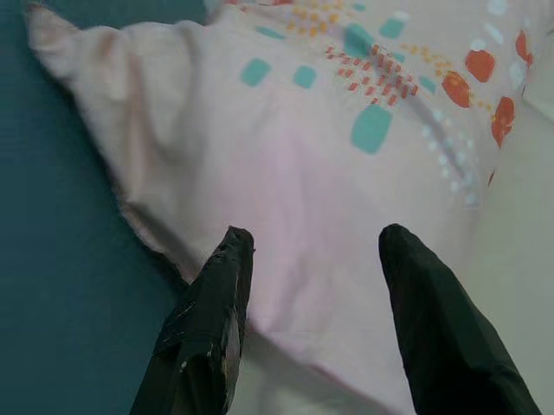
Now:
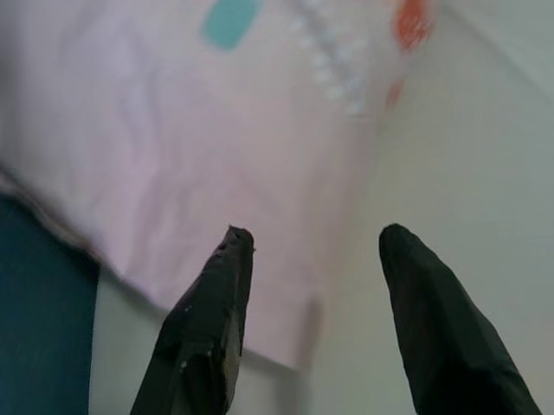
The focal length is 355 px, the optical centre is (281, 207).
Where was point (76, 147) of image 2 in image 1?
[235, 220]
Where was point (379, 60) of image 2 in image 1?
[484, 158]
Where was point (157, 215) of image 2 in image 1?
[305, 284]
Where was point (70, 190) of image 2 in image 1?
hidden
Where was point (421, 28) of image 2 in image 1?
[510, 125]
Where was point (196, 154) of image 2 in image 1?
[341, 235]
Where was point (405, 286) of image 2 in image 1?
on the gripper
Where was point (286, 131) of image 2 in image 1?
[413, 220]
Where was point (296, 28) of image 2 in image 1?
[423, 135]
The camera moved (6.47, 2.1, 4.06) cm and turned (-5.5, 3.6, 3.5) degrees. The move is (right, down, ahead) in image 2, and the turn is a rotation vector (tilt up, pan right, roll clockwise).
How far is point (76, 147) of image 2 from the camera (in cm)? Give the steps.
Match in image 1: (235, 220)
Lens distortion: small
With the camera's turn undone = (235, 220) rotated by (5.5, -3.6, -3.5) degrees = (212, 189)
Parallax in x = 212 - 76 = 136 px
Pixels from centre = 212 - 281 = -69 px
Depth = (focal length * move right - pixels from centre * move ahead) / parallax = (355 * 6.47 - (-69) * 4.06) / 136 = (2296.85 - (-280.14)) / 136 = 2576.99 / 136 = 18.9 cm
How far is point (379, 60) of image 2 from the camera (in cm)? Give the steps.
Match in image 1: (484, 158)
Lens distortion: small
With the camera's turn undone = (484, 158) rotated by (5.5, -3.6, -3.5) degrees = (455, 113)
Parallax in x = 455 - 379 = 76 px
Pixels from centre = 455 - 281 = 174 px
Depth = (focal length * move right - pixels from centre * move ahead) / parallax = (355 * 6.47 - 174 * 4.06) / 76 = (2296.85 - 706.44) / 76 = 1590.41 / 76 = 20.9 cm
